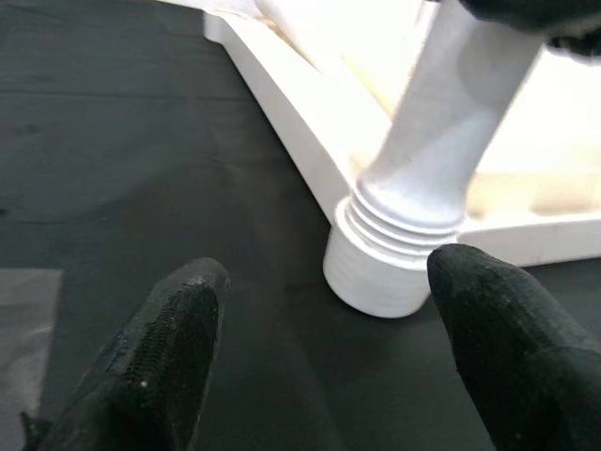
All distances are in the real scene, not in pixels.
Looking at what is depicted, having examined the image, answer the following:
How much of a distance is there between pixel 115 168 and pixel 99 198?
0.110 feet

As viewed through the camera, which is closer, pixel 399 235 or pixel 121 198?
pixel 399 235

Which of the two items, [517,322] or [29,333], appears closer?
[517,322]

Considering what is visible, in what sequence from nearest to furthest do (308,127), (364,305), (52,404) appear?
(52,404), (364,305), (308,127)

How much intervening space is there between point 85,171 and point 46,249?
2.87 inches

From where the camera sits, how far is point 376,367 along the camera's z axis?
175 millimetres

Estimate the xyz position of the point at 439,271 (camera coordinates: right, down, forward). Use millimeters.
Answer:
(34, 11, 95)

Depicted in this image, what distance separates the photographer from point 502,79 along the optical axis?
0.428ft

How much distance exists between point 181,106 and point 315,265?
213 mm

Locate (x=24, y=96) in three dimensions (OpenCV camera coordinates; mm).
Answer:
(-229, -107, 313)

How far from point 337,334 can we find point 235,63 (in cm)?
33.3

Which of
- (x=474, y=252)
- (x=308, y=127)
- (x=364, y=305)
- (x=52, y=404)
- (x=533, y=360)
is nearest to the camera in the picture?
(x=533, y=360)

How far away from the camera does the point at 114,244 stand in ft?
0.676

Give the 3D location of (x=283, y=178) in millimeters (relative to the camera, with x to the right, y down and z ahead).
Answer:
(-15, -35, 281)

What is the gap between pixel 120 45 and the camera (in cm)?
43.2

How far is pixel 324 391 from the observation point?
0.162 meters

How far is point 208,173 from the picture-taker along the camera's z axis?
0.891ft

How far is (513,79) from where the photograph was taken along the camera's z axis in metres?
0.131

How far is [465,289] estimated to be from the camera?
0.080 meters

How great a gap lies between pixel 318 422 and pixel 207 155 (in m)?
0.205

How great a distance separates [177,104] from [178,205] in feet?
0.481

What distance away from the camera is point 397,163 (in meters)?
0.162

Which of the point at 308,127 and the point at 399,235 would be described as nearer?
the point at 399,235
